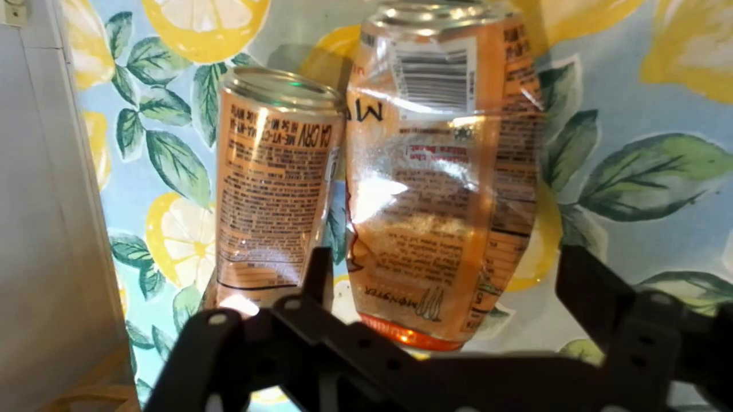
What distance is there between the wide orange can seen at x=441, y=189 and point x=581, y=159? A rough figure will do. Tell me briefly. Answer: Just about 7 cm.
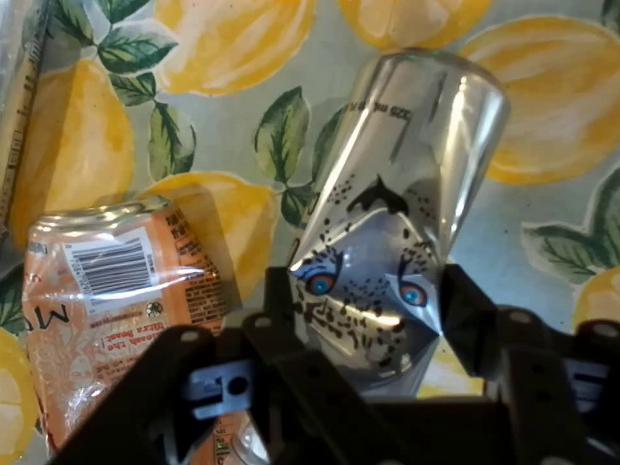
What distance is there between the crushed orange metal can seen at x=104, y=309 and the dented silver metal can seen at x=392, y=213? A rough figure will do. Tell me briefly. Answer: Just about 12 cm.
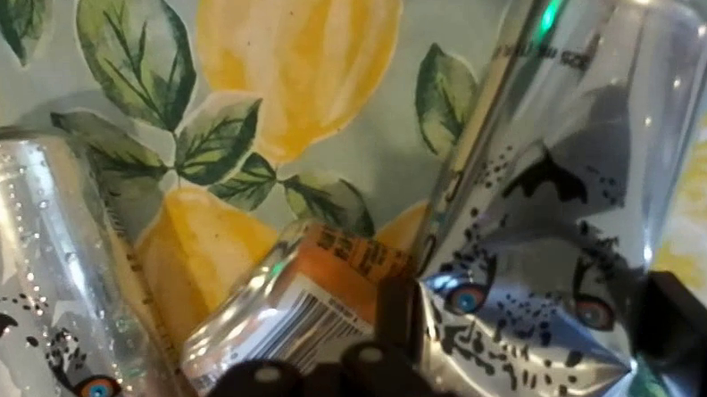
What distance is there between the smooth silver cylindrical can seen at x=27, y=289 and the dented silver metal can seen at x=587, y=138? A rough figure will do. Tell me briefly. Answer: Just about 15 cm.
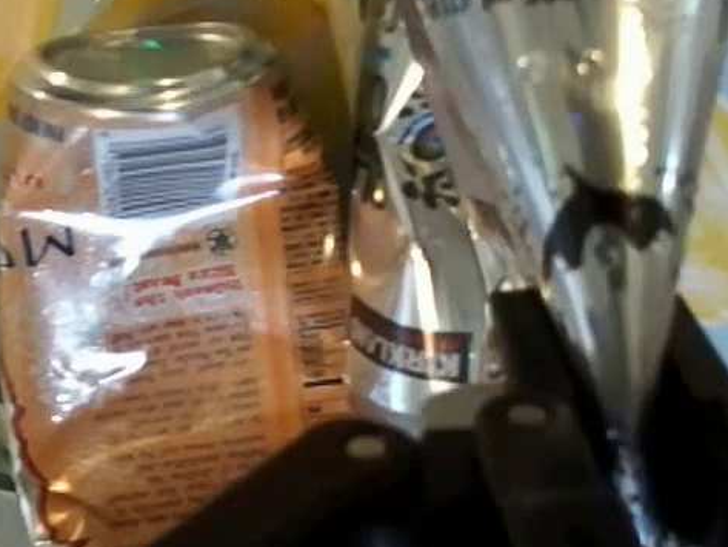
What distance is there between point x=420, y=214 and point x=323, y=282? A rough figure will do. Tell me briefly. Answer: Just about 3 cm.
